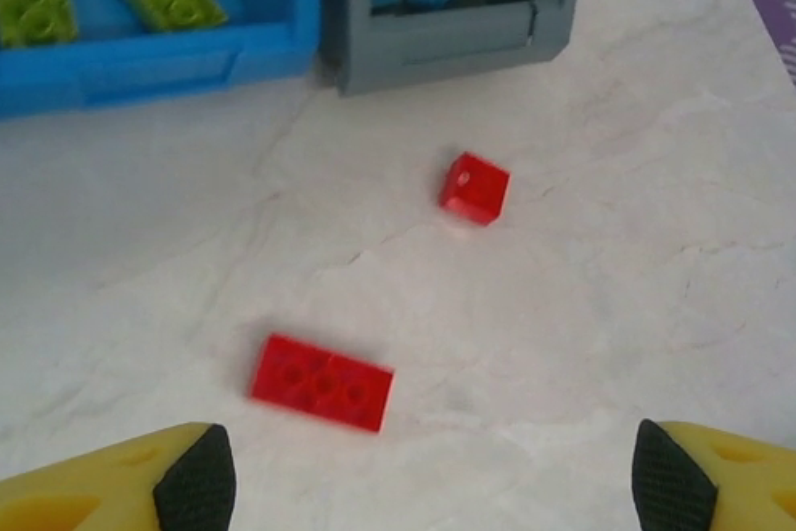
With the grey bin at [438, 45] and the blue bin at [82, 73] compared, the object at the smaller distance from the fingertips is the blue bin.
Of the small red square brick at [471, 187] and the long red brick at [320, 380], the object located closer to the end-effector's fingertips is the long red brick.
